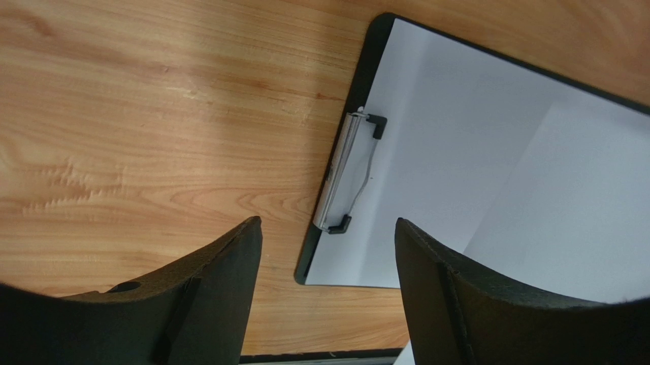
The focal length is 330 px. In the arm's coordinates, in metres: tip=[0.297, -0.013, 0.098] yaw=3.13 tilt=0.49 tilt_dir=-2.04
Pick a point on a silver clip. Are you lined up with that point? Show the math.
Silver clip: pixel (336, 172)
Where the gripper would land: (298, 157)
Gap right in the picture ~ 0.027 m
Gap up in the picture ~ -0.013 m
Picture right, in the arm's axes = (cos(yaw), sin(yaw)) = (cos(3.13), sin(3.13)) = (-1.000, 0.012)
Picture up, in the arm's axes = (-sin(yaw), cos(yaw)) = (-0.012, -1.000)
Move = gap right * picture right + gap up * picture up = 0.027 * (-1.000, 0.012) + (-0.013) * (-0.012, -1.000) = (-0.027, 0.013) m
Goal = tip + move = (0.297, -0.013) + (-0.027, 0.013) = (0.270, 0.000) m
Distance to move = sqrt((-0.027)**2 + 0.013**2) = 0.030 m
Lined up (within 0.02 m)? 0.030 >= 0.02, so no
